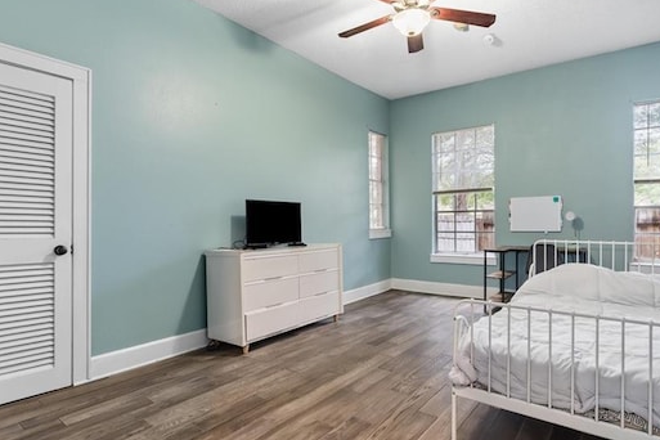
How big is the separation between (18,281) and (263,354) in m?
1.73

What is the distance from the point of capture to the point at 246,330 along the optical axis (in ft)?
10.3

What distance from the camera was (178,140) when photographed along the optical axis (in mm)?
3194

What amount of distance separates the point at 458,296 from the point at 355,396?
319 centimetres

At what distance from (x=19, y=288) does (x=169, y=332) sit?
41.7 inches

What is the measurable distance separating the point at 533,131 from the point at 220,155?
3784 mm

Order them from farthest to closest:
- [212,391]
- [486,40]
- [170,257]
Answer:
[486,40], [170,257], [212,391]

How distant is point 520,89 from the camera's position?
470cm

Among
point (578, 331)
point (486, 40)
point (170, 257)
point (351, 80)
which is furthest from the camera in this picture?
point (351, 80)

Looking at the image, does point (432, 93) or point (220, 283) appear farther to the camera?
point (432, 93)

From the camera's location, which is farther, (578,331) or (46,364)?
(46,364)

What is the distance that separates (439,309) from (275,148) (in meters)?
2.69

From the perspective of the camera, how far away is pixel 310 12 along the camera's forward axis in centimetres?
339

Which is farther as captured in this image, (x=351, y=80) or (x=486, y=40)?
(x=351, y=80)

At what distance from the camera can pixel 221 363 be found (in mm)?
2966

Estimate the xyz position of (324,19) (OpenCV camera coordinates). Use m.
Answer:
(-0.04, -1.89, 3.53)

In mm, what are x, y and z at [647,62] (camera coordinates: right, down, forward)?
(3439, -1704, 3877)

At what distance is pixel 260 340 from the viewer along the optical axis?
11.3 feet

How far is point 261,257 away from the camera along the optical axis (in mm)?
3296

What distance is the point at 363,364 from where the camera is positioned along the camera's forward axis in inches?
113

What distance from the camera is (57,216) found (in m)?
2.56

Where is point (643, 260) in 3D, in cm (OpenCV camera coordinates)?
(339, 44, 387)

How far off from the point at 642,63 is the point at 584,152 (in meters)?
1.05
